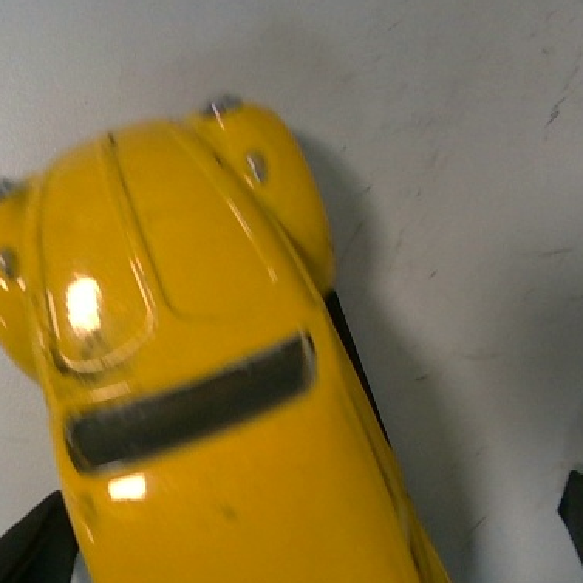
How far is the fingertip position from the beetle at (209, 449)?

Roughly 31 mm

